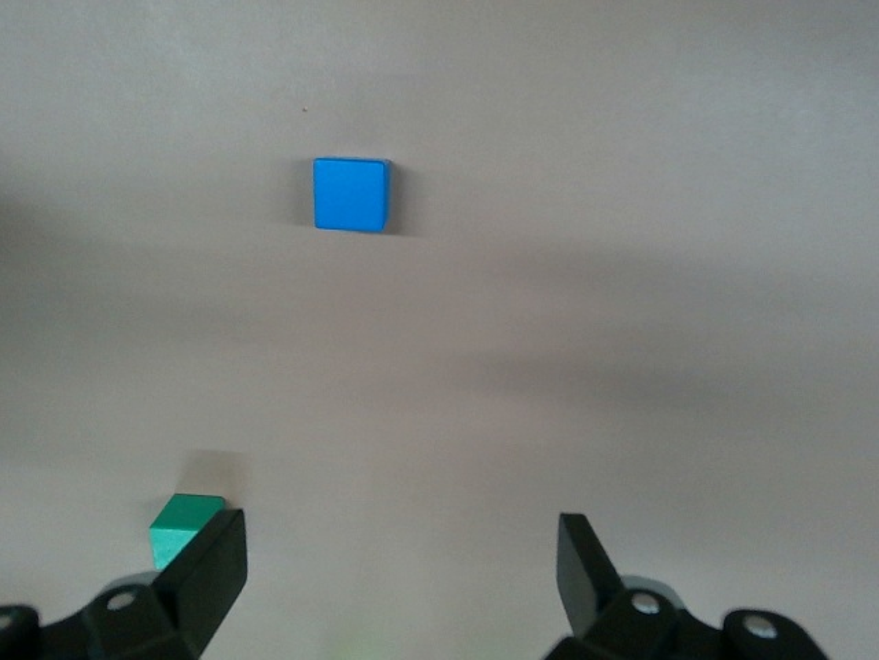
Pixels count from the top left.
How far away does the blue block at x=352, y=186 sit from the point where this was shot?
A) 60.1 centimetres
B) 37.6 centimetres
B)
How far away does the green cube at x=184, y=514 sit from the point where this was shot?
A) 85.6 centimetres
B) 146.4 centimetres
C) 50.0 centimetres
C)
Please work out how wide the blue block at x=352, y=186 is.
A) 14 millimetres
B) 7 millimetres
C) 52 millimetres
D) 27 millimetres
C)
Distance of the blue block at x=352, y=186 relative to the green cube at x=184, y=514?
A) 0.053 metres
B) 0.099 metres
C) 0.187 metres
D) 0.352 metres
D)
